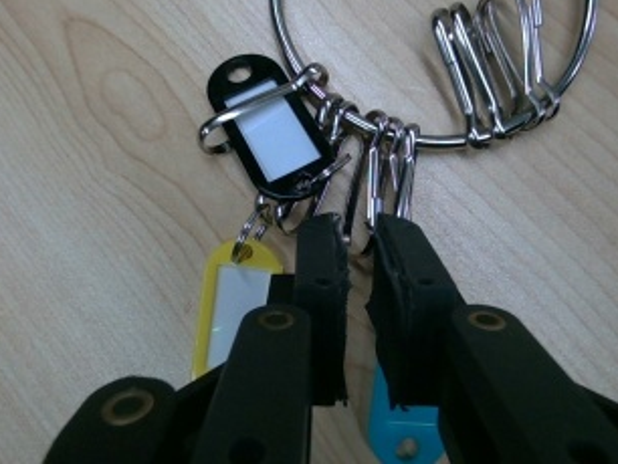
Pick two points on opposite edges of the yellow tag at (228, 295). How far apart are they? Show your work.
True span ≈ 3.8 cm
Opposite edges: (191, 365), (258, 240)
Span in pixels = sqrt((258 - 191)^2 + (365 - 240)^2) = 142 px
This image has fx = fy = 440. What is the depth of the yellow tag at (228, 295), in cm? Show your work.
Distance from the camera = focal length * true span / span in pixels = 440 * 3.8 / 142 = 11.8 cm
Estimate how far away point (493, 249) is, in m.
0.118
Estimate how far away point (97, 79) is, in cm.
12.3
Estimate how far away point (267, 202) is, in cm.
11.9
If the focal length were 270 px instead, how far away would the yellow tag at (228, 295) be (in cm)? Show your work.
Distance from the camera = focal length * true span / span in pixels = 270 * 3.8 / 142 = 7.2 cm
